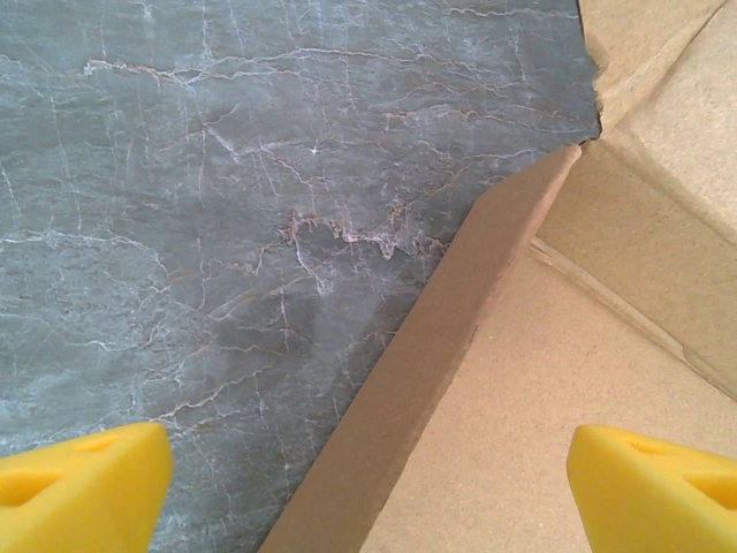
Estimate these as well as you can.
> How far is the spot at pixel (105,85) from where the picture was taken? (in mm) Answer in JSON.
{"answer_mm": 142}
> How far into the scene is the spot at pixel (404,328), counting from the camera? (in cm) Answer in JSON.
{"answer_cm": 14.4}
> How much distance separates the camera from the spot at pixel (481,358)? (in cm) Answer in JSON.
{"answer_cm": 15.6}
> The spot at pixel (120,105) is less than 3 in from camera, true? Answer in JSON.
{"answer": false}
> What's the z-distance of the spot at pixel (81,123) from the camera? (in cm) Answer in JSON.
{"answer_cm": 13.9}
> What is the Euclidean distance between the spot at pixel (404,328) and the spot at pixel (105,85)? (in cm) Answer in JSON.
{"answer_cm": 12.2}
